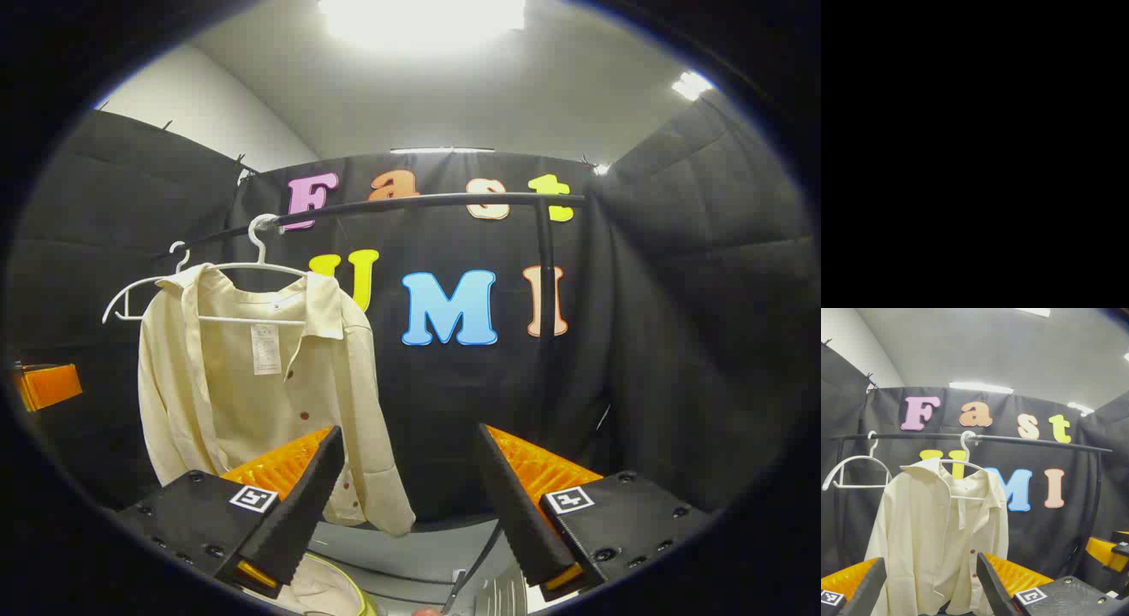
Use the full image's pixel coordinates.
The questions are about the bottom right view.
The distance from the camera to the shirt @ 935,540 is 0.379 m.
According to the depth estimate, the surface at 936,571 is 0.374 m from the camera.
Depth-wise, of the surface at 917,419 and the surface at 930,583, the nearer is the surface at 930,583.
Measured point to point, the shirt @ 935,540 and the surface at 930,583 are 0.160 m apart.
